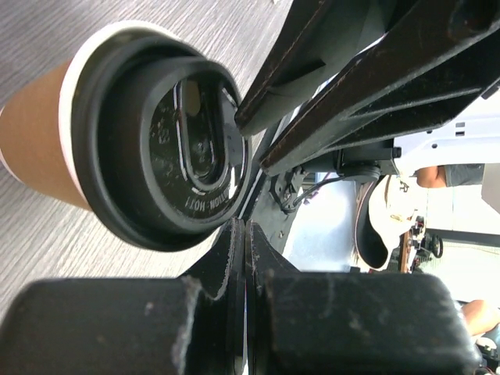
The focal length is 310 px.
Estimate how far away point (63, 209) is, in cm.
18.6
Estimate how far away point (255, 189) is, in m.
0.395
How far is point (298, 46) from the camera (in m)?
0.103
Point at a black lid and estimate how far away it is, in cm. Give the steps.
Pixel: (162, 156)
Edge pixels: (139, 40), (180, 249)
Size in the image = sqrt((180 - 139)^2 + (249 - 40)^2) = 213 px
Actual size ≈ 8.1 cm
Distance from the camera = focal length * actual size / size in the image = 310 * 8.1 / 213 = 11.8 cm
